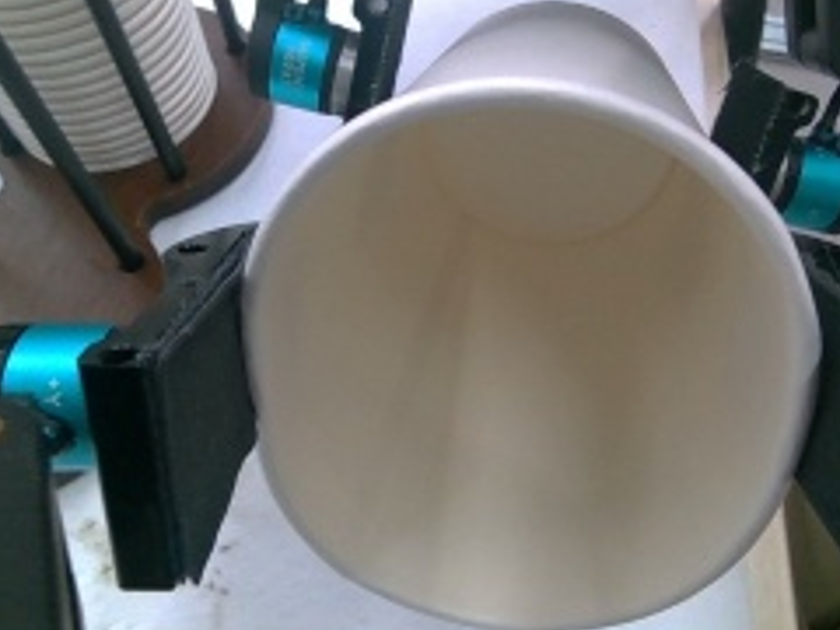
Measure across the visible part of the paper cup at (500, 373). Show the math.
Actual span ~ 6.6 cm
Edge pixels: (295, 528), (754, 183)
Span in the image = sqrt((754 - 295)**2 + (528 - 183)**2) = 574 px
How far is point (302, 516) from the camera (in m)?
0.093
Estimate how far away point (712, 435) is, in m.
0.096
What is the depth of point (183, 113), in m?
0.270
